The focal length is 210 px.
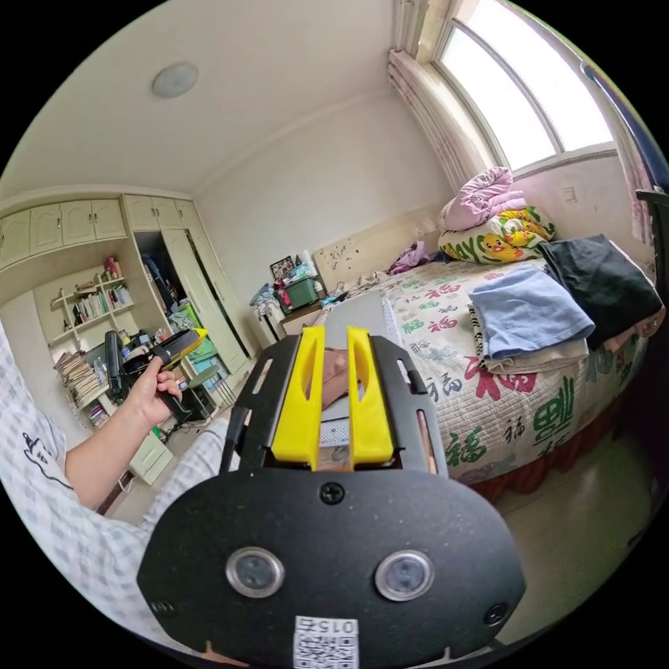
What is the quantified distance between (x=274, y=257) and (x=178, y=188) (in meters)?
2.144

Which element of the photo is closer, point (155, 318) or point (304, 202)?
point (155, 318)

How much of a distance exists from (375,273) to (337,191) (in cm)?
139.4

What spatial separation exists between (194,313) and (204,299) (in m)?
0.297

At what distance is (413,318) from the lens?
1.009 meters

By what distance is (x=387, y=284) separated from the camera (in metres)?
2.106

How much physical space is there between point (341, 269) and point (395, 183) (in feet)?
4.760

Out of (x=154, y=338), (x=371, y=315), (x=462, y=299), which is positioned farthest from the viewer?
(x=154, y=338)

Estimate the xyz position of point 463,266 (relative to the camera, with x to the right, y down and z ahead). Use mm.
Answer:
(1096, -576, 1518)

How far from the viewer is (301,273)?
2.692 meters

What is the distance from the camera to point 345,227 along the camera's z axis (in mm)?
2672

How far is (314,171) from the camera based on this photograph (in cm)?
244.9

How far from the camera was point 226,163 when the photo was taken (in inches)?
96.44

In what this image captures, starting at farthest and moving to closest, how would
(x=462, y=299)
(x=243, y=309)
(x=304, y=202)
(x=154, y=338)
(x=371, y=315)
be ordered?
(x=243, y=309)
(x=304, y=202)
(x=154, y=338)
(x=371, y=315)
(x=462, y=299)

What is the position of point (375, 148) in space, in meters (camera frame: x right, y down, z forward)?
(0.579, -2.591, 2.185)

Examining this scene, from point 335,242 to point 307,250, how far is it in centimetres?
43.4

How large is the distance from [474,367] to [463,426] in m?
0.176

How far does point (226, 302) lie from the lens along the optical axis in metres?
3.044

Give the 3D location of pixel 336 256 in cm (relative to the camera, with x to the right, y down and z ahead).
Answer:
(3.0, -108.8, 279.9)

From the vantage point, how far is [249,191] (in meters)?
2.678

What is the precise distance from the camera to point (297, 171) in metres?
2.481

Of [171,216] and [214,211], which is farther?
[214,211]

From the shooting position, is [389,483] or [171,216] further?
[171,216]
